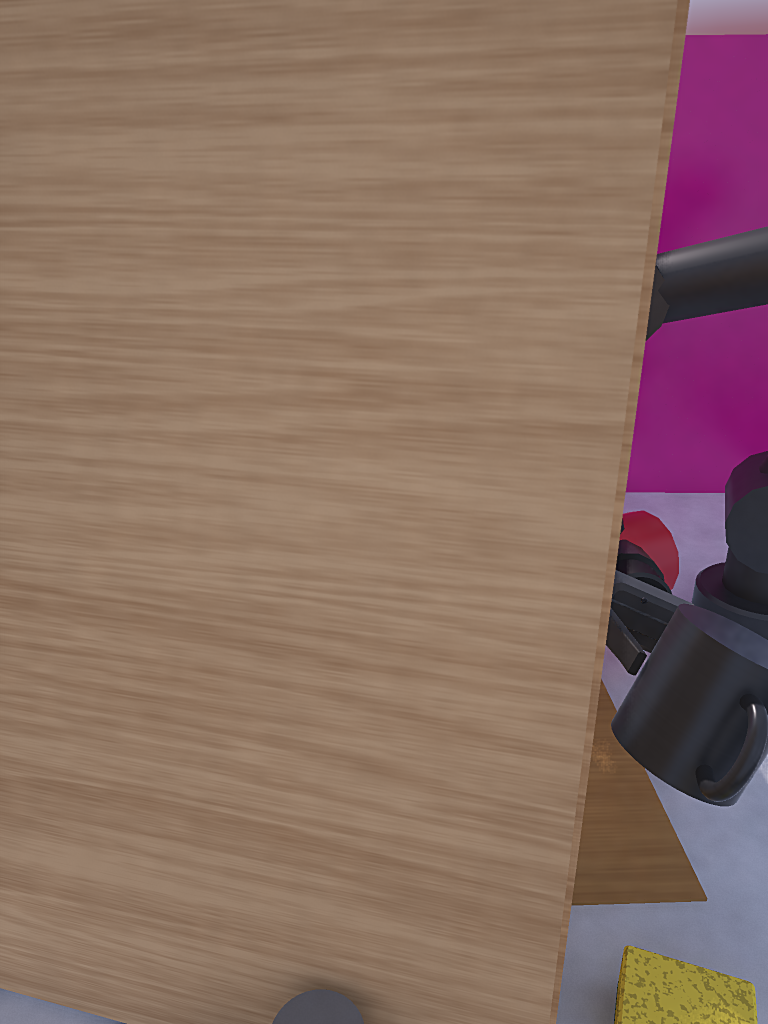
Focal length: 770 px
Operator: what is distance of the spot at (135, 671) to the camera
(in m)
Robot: 0.326
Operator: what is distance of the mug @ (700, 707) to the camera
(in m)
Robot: 0.443
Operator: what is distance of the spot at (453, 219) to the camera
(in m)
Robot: 0.223
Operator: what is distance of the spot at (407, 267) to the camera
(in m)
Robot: 0.231
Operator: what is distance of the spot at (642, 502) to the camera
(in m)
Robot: 1.120
